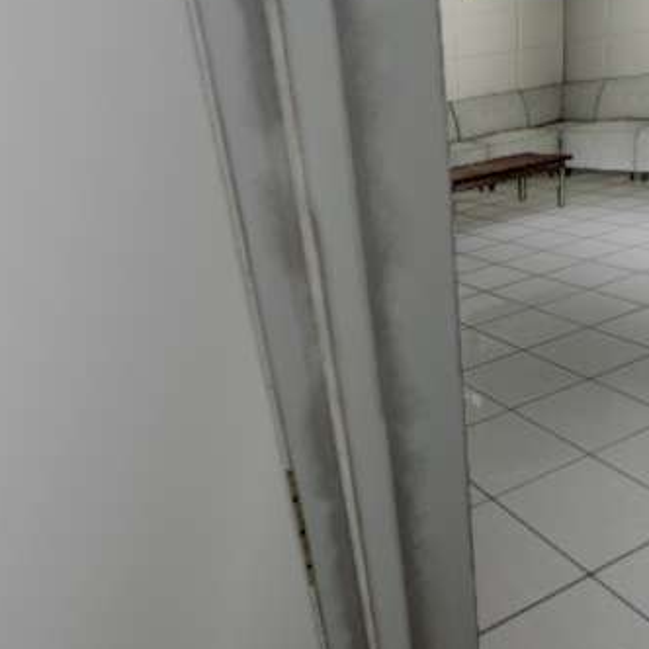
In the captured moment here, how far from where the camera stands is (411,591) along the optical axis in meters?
0.86

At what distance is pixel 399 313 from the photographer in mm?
734

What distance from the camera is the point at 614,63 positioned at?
332 inches

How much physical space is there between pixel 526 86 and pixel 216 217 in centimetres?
955

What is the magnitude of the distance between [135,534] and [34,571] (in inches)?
4.3

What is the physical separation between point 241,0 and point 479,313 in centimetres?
379

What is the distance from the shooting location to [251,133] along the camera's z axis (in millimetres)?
614

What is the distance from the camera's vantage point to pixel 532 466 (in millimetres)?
2487

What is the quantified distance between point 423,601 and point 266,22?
0.76m

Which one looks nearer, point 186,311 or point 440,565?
point 186,311

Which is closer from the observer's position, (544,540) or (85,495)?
(85,495)

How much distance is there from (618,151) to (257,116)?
8053 millimetres

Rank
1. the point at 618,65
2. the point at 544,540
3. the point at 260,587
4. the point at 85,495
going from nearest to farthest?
the point at 85,495 → the point at 260,587 → the point at 544,540 → the point at 618,65

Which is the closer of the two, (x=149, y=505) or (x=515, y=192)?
(x=149, y=505)

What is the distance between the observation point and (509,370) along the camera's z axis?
3.34 meters

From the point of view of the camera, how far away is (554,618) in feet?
5.77

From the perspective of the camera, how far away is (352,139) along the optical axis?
657mm

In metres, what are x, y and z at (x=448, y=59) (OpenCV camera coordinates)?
(1.65, -3.42, 8.44)

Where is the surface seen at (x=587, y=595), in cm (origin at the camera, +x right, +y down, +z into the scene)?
(81, 83, 182)

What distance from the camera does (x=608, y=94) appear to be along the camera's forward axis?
8.32 meters

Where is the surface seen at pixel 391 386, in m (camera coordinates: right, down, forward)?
(0.08, 0.08, 0.76)

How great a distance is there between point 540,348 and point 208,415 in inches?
127

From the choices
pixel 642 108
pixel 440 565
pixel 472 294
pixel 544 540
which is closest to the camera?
pixel 440 565
